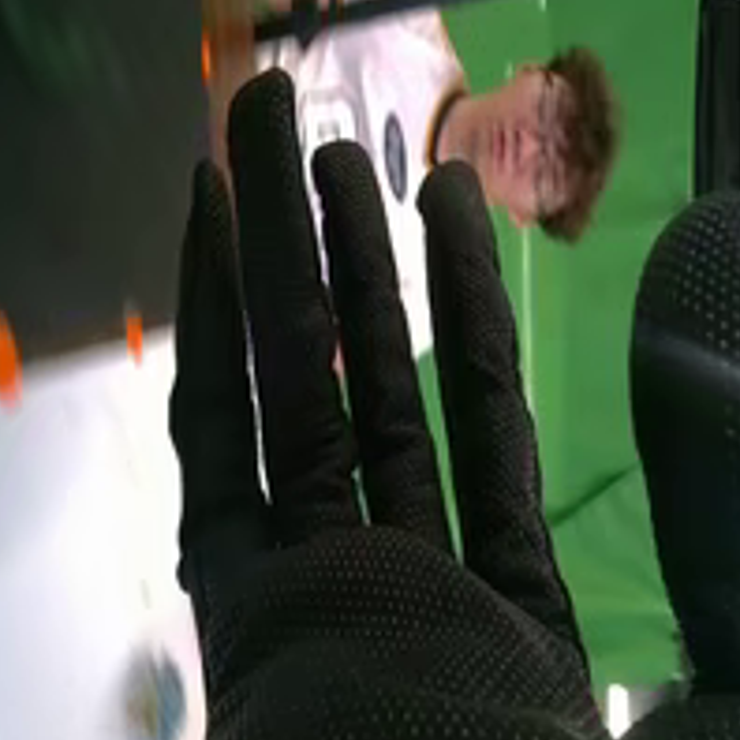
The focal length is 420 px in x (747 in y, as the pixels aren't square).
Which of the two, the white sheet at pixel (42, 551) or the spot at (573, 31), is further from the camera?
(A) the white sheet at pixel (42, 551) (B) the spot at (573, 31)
B
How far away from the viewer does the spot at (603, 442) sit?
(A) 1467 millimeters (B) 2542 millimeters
A
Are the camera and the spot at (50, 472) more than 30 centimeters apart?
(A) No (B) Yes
A
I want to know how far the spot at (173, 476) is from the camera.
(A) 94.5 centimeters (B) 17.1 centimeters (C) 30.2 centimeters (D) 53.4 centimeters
C
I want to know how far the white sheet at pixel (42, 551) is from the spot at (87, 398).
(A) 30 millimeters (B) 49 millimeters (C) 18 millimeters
B
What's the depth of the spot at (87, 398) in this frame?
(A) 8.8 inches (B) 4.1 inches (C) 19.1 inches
A
